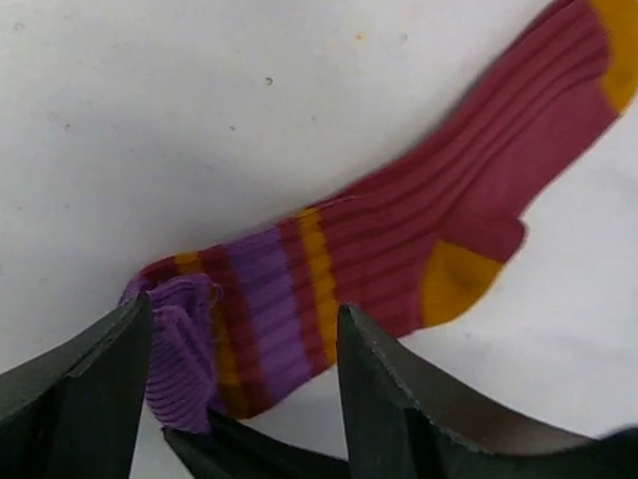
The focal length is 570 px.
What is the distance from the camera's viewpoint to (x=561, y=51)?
27.8 cm

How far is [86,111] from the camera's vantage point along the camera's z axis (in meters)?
0.187

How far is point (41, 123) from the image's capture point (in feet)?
0.593

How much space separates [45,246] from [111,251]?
0.023 meters

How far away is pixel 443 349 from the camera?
309mm

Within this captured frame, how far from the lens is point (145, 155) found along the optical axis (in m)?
0.201

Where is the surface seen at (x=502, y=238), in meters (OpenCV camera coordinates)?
(0.090, 0.000, 0.289)

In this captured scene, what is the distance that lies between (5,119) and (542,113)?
0.767 feet

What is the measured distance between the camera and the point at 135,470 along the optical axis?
0.772 ft

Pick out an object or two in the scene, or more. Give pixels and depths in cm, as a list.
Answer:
- cuff [184, 349]: 20.2 cm

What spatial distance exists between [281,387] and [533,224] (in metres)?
0.165

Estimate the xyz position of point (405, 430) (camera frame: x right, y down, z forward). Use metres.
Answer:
(0.011, 0.026, 0.078)

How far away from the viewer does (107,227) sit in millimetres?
201

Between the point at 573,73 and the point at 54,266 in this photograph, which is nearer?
the point at 54,266

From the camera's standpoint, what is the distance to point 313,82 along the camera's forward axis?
227 millimetres

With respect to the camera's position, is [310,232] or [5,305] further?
[310,232]

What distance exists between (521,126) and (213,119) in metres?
0.150

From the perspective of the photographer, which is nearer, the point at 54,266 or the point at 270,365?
the point at 54,266
